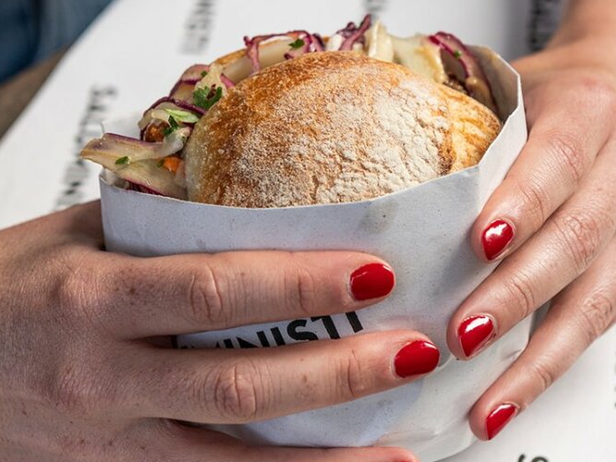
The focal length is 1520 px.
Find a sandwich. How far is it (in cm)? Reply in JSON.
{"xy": [311, 120], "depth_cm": 40.3}
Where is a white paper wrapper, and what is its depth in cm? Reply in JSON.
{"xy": [412, 301], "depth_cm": 40.5}
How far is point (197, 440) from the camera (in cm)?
42.4
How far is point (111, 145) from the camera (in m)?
0.42
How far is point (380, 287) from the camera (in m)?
0.39
